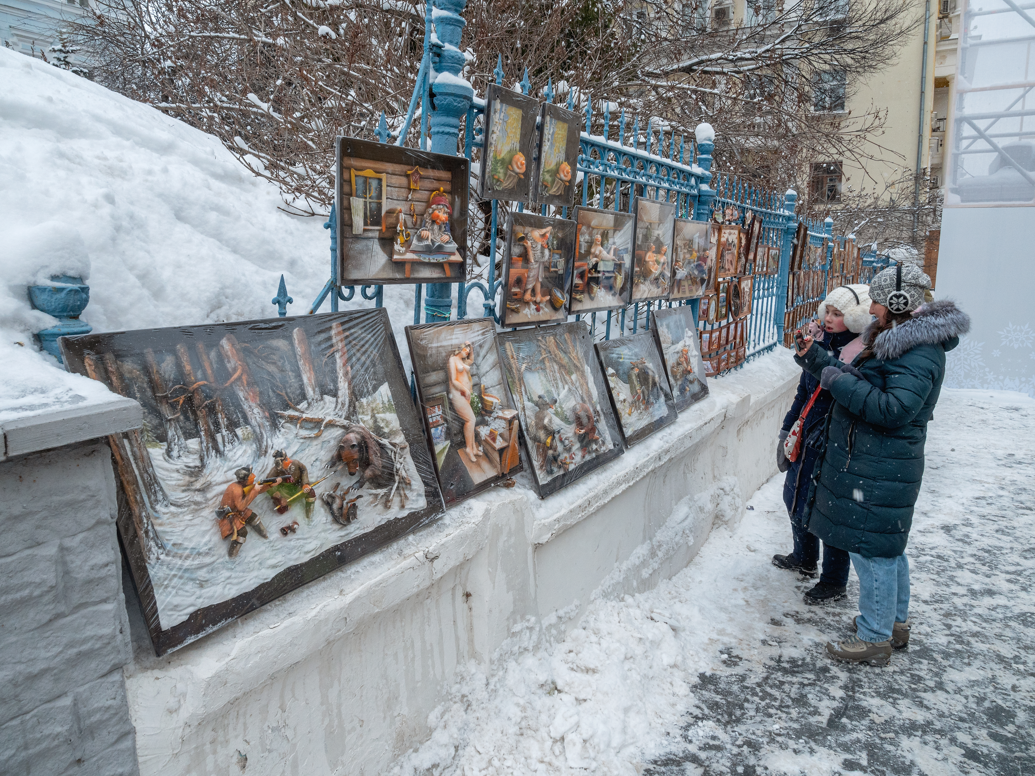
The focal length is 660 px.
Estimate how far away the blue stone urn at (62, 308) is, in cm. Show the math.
Opposite edges: (61, 275), (61, 363)
True span ≈ 22.5 cm
Apparent span = 363 - 275 = 88 px
Depth = focal length * true span / apparent span = 660 * 22.5 / 88 = 168.8 cm
